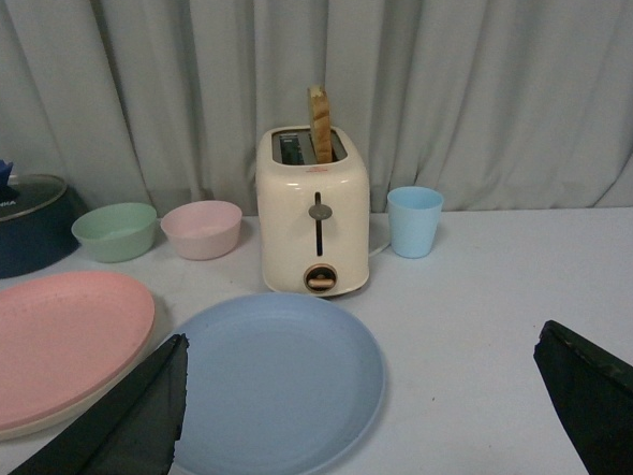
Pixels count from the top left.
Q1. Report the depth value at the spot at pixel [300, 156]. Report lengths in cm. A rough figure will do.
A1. 54 cm, roughly.

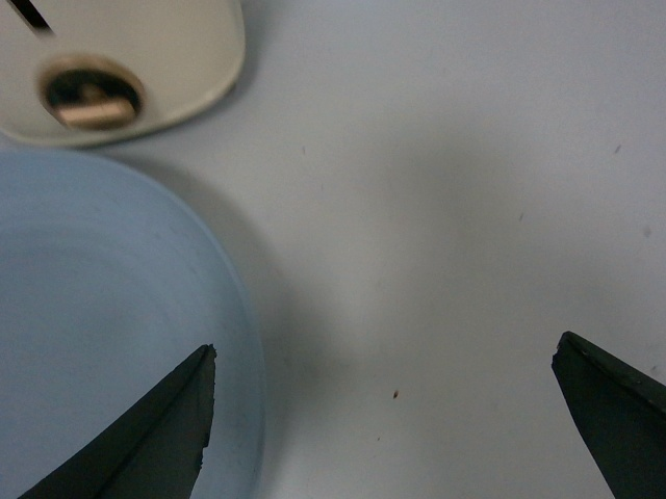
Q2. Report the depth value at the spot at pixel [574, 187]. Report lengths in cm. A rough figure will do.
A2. 22 cm, roughly.

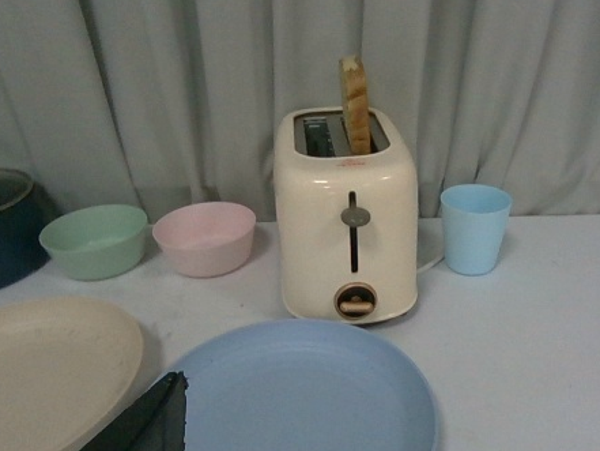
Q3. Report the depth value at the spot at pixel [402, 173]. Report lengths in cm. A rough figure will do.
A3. 48 cm, roughly.

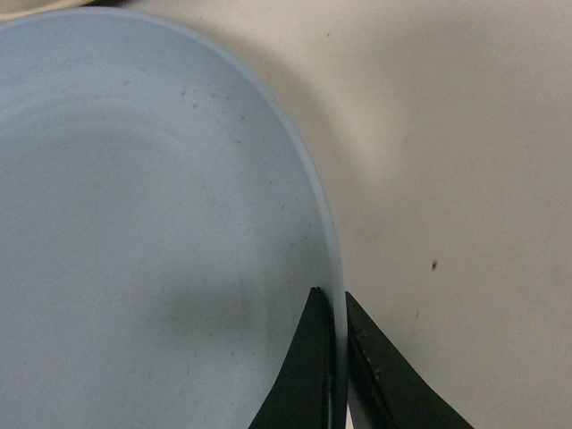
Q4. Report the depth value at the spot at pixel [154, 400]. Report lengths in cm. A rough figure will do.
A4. 11 cm, roughly.

